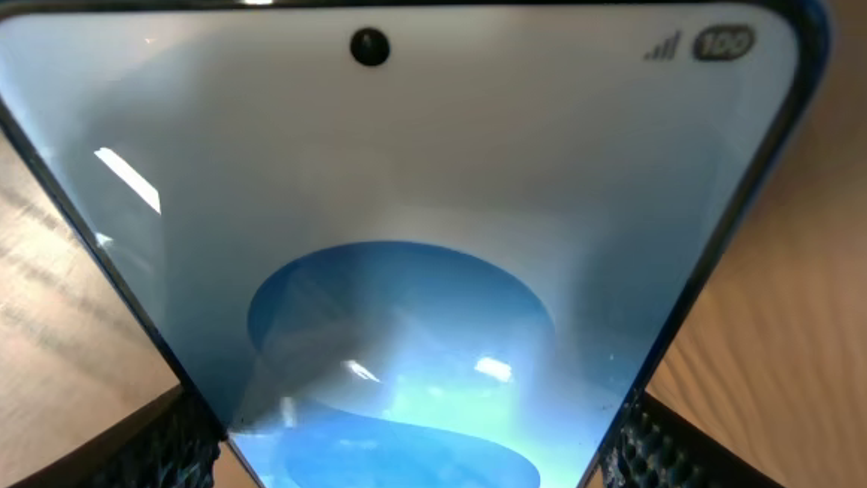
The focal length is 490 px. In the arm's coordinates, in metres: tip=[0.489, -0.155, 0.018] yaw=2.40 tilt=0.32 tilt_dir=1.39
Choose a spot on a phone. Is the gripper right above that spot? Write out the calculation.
Phone: at (400, 178)
Where the gripper would land: (410, 407)
Error right in the image ≈ 0.000 m
Error up in the image ≈ 0.055 m
Image right, in the arm's axes = (cos(yaw), sin(yaw)) = (cos(2.40), sin(2.40)) = (-0.737, 0.675)
Image up, in the arm's axes = (-sin(yaw), cos(yaw)) = (-0.675, -0.737)
Move = error right · image right + error up · image up = 0.000 · (-0.737, 0.675) + 0.055 · (-0.675, -0.737) = (-0.037, -0.041) m
Goal = tip + move = (0.489, -0.155) + (-0.037, -0.041) = (0.452, -0.196) m
Length of the move = √((-0.037)² + (-0.041)²) = 0.055 m
Lined up (within 0.02 m)? 0.055 ≥ 0.02, so no
